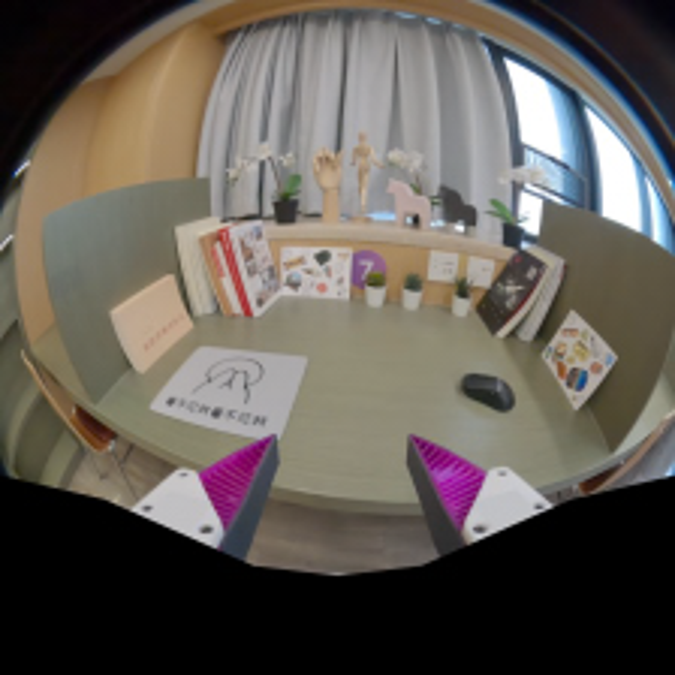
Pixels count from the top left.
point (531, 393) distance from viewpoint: 407 mm
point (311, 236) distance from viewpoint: 705 mm
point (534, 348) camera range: 546 mm
